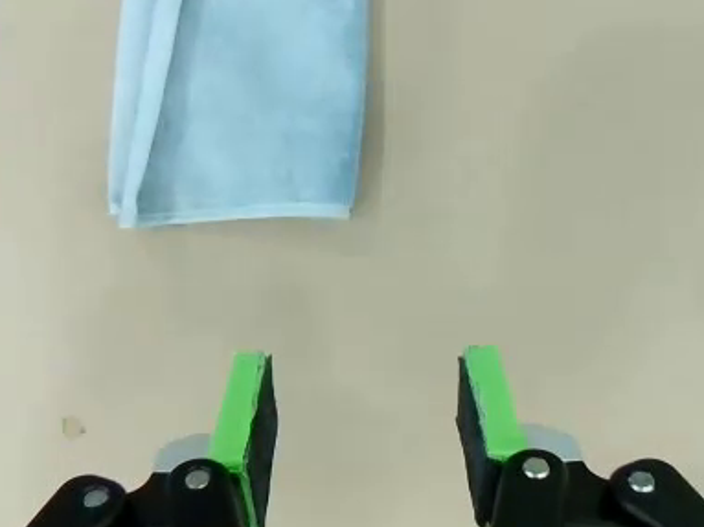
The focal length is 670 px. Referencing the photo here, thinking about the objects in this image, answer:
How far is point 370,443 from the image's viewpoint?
396 mm

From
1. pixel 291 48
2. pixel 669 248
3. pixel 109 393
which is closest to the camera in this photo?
pixel 669 248

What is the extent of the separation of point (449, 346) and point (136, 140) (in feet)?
0.763

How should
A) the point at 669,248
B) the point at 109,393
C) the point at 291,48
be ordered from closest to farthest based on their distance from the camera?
1. the point at 669,248
2. the point at 291,48
3. the point at 109,393

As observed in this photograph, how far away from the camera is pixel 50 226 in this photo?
43.1cm

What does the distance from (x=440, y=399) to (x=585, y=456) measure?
0.096m

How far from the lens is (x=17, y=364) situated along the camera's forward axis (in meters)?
0.439

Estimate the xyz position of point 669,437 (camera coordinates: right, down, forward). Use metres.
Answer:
(0.192, 0.109, 0.366)

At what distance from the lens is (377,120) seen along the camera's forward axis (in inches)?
15.41

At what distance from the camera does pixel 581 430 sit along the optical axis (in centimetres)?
37.5

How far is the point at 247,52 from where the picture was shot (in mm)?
402

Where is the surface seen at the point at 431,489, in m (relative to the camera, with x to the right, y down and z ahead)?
(0.047, 0.138, 0.391)

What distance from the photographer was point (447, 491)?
1.277 ft

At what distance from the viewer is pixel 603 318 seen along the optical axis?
37.2 cm

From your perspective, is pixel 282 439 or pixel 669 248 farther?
pixel 282 439

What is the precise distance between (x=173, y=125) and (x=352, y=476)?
247 mm

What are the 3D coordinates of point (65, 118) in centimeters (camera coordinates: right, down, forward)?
(-20.0, -9.8, 42.8)

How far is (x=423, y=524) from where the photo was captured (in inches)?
15.42

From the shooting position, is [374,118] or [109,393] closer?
[374,118]

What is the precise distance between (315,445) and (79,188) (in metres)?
0.230

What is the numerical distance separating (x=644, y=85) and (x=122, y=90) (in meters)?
0.334

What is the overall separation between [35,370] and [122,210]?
13.8 centimetres

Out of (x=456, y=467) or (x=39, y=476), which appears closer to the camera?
(x=456, y=467)
